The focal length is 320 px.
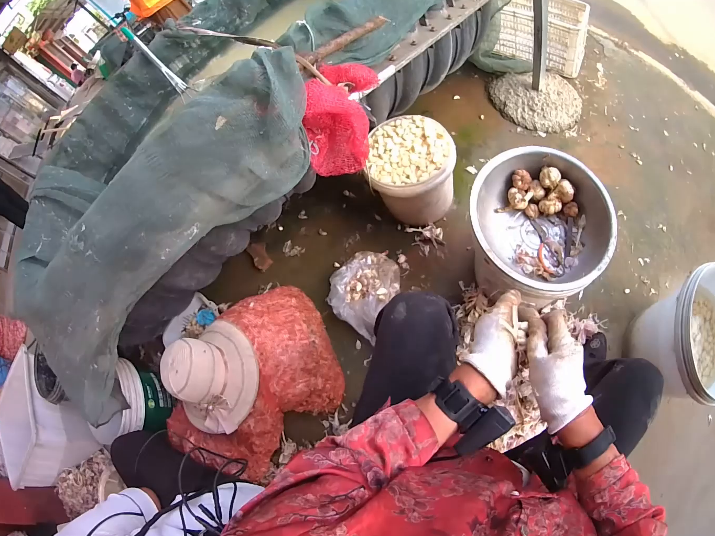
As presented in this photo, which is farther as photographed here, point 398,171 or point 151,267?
point 398,171

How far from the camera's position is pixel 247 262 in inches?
45.97

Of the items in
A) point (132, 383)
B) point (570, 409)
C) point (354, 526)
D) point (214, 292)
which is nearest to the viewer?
point (354, 526)

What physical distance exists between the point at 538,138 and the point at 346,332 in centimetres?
108.1

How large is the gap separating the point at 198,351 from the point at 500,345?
2.123 feet

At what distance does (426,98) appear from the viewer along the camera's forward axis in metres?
1.295

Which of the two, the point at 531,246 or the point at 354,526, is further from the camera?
the point at 531,246

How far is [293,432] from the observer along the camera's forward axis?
934 mm

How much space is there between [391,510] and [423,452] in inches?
4.25

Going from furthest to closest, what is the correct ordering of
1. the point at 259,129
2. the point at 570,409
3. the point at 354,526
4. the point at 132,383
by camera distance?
1. the point at 132,383
2. the point at 259,129
3. the point at 570,409
4. the point at 354,526

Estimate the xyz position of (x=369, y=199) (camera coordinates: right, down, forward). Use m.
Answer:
(0.043, -0.249, 1.162)

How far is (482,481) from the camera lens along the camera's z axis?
0.256 metres

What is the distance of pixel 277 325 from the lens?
82.1 centimetres

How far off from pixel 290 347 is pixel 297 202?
0.644m

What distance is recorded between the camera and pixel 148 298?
0.685 metres

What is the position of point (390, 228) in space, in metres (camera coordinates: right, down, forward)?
(0.112, -0.136, 1.095)

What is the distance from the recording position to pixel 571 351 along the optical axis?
28.4 centimetres

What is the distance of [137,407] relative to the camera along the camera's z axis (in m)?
0.731

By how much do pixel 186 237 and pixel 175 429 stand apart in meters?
0.610

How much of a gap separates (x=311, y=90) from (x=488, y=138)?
89.8cm

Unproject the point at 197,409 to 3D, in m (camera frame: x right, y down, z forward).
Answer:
(-0.410, 0.369, 0.703)

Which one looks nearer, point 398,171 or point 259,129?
point 259,129

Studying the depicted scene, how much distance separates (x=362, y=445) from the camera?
0.311m
